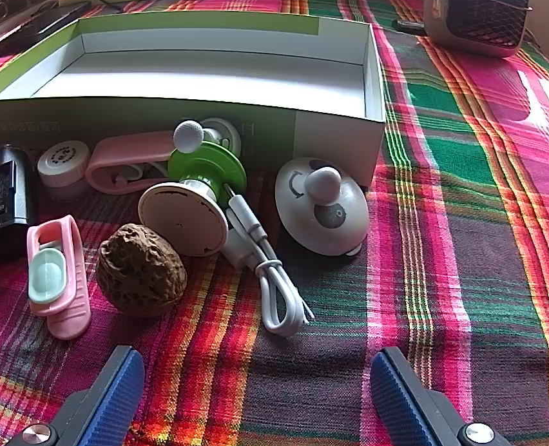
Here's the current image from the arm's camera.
* **nearest pick (the spot at (262, 53), the plaid worktop at pixel (515, 272)):** The plaid worktop at pixel (515, 272).
* **the spot at (203, 416) z distance from camera:** 0.108 m.
* **the spot at (411, 187)/the spot at (98, 271) closer to camera:** The spot at (98, 271).
* **the spot at (416, 111) z distance from camera:** 0.241 m.
* **estimated 3D distance, the plaid worktop at pixel (515, 272) to the spot at (262, 53):** 0.232 m.
* **larger camera distance the spot at (149, 74) or the spot at (361, 132):** The spot at (149, 74).
* **dist the spot at (203, 416) to the spot at (149, 74):** 0.238 m.
